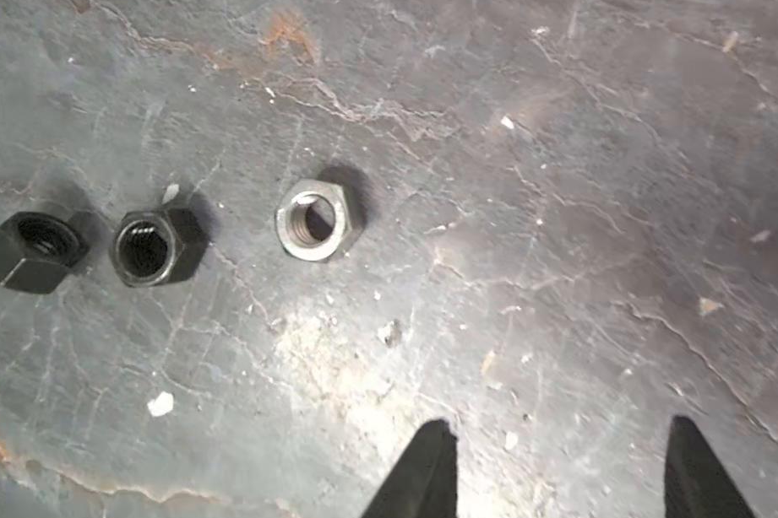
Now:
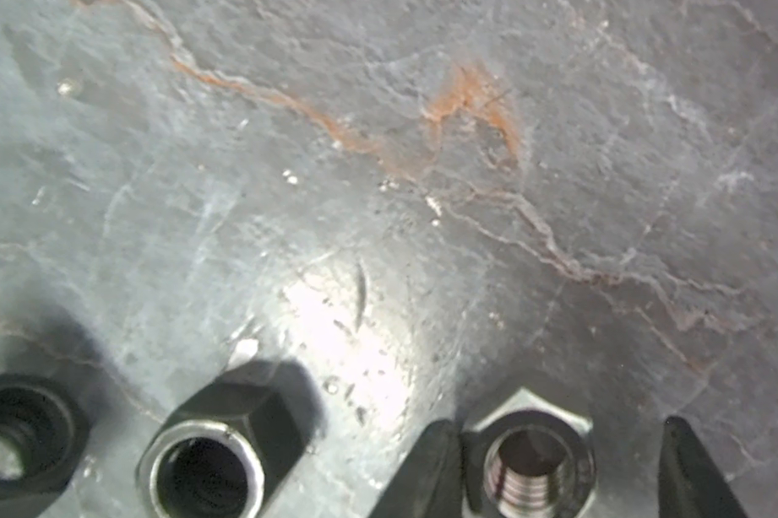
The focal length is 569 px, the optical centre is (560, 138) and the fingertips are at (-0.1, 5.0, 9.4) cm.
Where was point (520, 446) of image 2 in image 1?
[314, 215]
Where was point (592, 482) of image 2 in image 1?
[364, 230]
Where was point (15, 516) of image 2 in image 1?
[46, 278]
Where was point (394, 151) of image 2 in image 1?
[246, 65]
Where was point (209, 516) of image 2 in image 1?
[148, 266]
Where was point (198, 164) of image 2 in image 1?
[141, 89]
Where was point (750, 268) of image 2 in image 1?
[448, 99]
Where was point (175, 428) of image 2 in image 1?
[128, 219]
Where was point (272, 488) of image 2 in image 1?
[188, 259]
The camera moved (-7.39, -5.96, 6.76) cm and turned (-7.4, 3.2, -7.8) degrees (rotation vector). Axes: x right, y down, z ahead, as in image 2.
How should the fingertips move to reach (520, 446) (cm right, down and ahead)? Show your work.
In image 1: (314, 215)
Lens distortion: small
With the camera's turn undone = (314, 215) rotated by (7.4, -3.2, 7.8) degrees = (273, 105)
Parallax in y = 105 − 446 = -341 px
Pixels from centre = 105 − 138 = -33 px
Depth = (focal length × move down − pixels from centre × move ahead) / parallax = (569 × (-5.96) − (-33) × 6.76) / (-341) = (-3391.24 − (-223.08)) / (-341) = -3168.16 / (-341) = 9.3 cm
Right of the camera ≈ -0.7 cm
Down from the camera ≈ 4.7 cm
From the fingertips = (right, down, depth) − fingertips = (-0.7, 4.7, 9.3) − (-0.1, 5.0, 9.4) = (-0.6, -0.3, -0.1) cm
Is that point where the fingertips would close? yes
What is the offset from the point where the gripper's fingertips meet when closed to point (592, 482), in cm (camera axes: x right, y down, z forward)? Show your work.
In image 1: (364, 230)
Lens distortion: small
With the camera's turn undone = (364, 230) rotated by (7.4, -3.2, 7.8) degrees = (324, 127)
Parallax in y = 127 − 482 = -355 px
Pixels from centre = 127 − 138 = -11 px
Depth = (focal length × move down − pixels from centre × move ahead) / parallax = (569 × (-5.96) − (-11) × 6.76) / (-355) = (-3391.24 − (-74.36)) / (-355) = -3316.88 / (-355) = 9.3 cm
Right of the camera ≈ 0.5 cm
Down from the camera ≈ 5.3 cm
From the fingertips = (right, down, depth) − fingertips = (0.5, 5.3, 9.3) − (-0.1, 5.0, 9.4) = (0.6, 0.3, -0.1) cm
Is that point where the fingertips would close? yes
